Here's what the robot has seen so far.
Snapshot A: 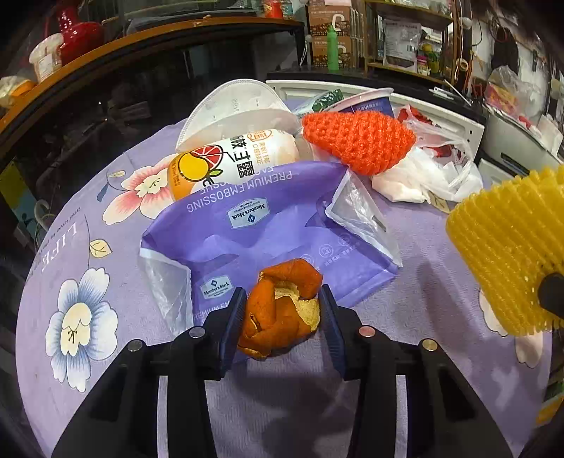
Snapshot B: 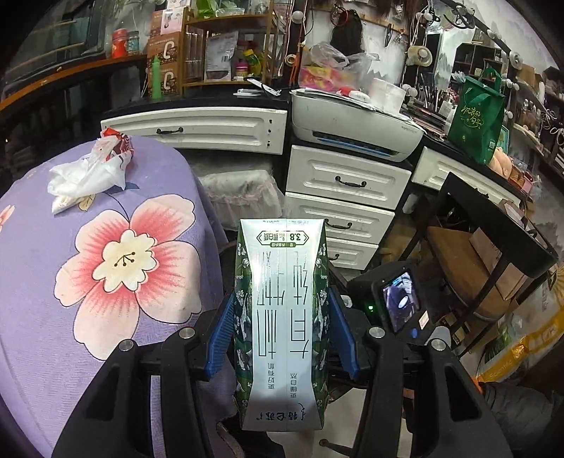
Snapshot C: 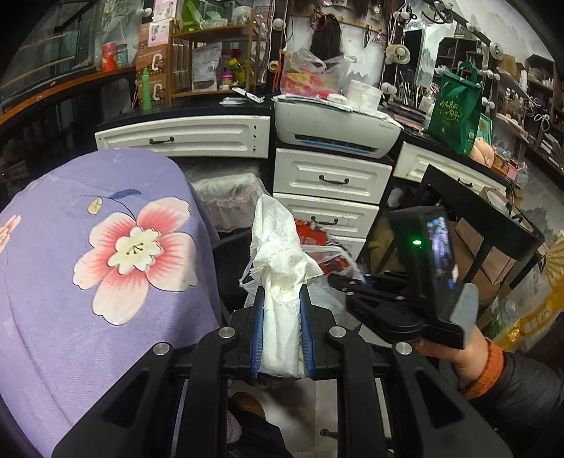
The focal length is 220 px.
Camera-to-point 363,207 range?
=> around 81.3 cm
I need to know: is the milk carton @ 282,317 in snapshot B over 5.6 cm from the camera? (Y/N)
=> Y
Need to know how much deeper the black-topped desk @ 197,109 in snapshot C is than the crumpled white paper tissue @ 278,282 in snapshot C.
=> around 47.6 cm
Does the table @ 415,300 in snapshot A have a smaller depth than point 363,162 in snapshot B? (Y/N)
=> Y
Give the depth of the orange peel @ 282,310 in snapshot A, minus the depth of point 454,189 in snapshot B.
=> -40.4 cm
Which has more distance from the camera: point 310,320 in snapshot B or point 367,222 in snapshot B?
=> point 367,222 in snapshot B
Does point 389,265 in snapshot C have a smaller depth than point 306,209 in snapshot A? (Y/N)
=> N
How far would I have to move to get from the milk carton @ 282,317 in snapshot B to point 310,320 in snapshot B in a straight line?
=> around 1.3 cm
